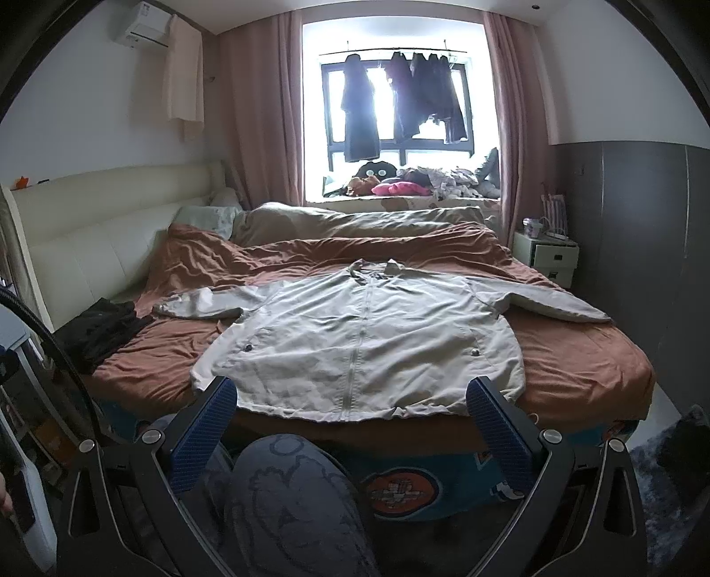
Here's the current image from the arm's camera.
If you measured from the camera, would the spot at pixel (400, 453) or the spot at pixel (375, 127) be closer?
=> spot at pixel (400, 453)
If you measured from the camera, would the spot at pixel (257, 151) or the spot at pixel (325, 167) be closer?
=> spot at pixel (257, 151)
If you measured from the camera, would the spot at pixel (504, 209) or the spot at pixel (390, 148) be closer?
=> spot at pixel (504, 209)
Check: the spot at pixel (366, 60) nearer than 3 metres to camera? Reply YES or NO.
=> YES.
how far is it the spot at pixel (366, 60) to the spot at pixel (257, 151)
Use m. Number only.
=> 1.43
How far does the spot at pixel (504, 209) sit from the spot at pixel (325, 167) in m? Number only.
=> 1.74
